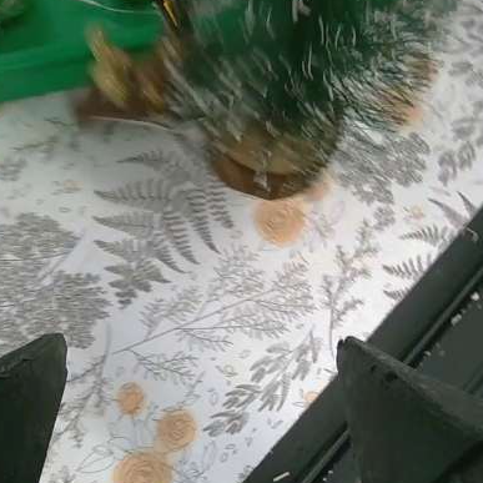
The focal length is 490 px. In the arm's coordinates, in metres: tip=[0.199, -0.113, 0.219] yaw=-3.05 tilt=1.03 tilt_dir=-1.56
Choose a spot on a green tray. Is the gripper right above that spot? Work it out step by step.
Green tray: at (41, 55)
Going straight down, the gripper lands at: (163, 357)
Offset right in the image ~ -0.085 m
Offset up in the image ~ 0.186 m
Image right, in the arm's axes = (cos(yaw), sin(yaw)) = (cos(-3.05), sin(-3.05)) = (-0.996, -0.091)
Image up, in the arm's axes = (-sin(yaw), cos(yaw)) = (0.091, -0.996)
Move = offset right * image right + offset up * image up = -0.085 * (-0.996, -0.091) + 0.186 * (0.091, -0.996) = (0.102, -0.178) m
New position = tip + move = (0.199, -0.113) + (0.102, -0.178) = (0.301, -0.291) m
Distance to move = sqrt(0.102**2 + (-0.178)**2) = 0.205 m
Lined up (within 0.02 m)? 0.205 >= 0.02, so no
